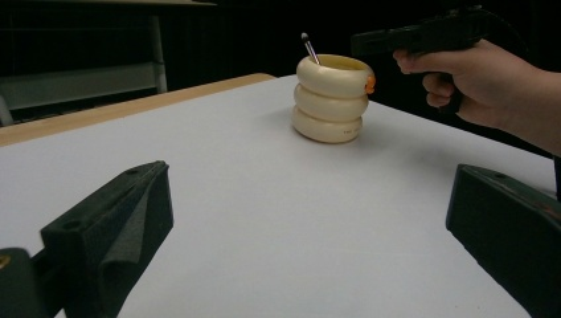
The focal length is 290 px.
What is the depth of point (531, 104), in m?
0.274
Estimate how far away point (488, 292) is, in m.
0.220
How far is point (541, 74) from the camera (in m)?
0.269
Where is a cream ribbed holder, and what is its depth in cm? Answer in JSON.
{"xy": [334, 88], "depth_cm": 34.6}
